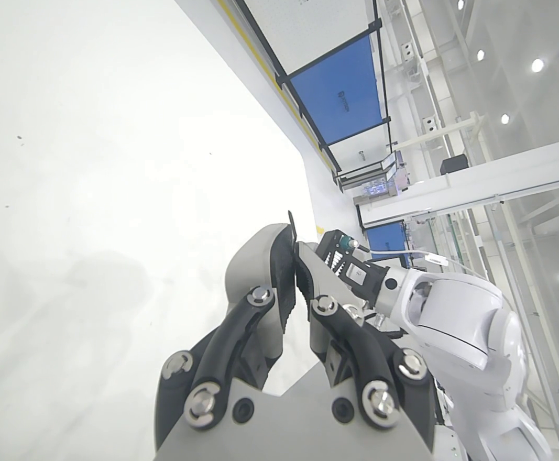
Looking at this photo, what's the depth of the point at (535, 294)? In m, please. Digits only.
3.91
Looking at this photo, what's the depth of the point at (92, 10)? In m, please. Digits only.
0.25
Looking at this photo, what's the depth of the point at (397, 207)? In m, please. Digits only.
4.52
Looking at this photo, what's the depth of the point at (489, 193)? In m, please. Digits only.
3.62
